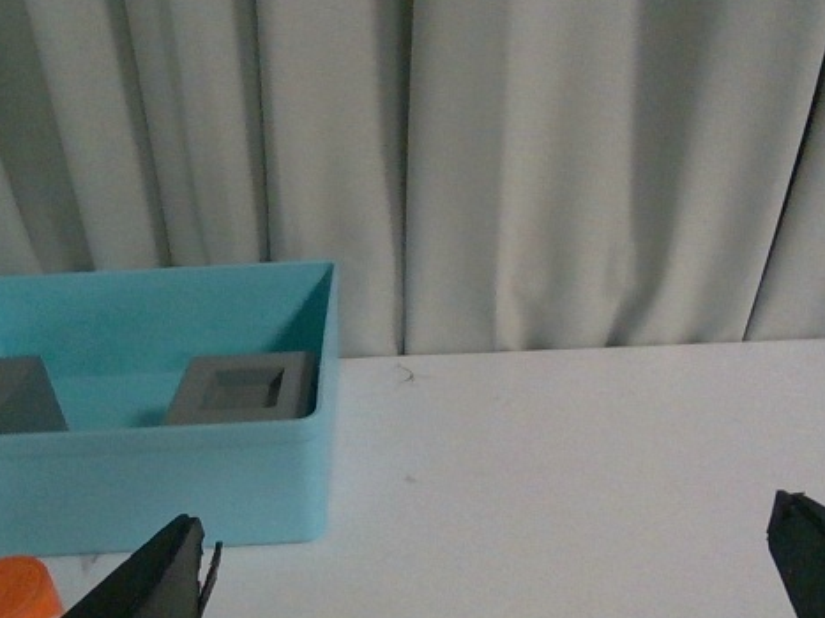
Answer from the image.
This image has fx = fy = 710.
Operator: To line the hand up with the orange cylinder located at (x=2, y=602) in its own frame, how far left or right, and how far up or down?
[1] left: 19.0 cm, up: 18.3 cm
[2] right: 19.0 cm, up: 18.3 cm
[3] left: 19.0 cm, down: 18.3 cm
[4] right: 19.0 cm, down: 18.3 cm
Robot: 3
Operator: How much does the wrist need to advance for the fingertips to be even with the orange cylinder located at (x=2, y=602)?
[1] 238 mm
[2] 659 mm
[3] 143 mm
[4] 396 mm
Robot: 3
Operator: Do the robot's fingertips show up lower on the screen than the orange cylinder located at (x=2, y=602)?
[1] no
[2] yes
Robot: 1
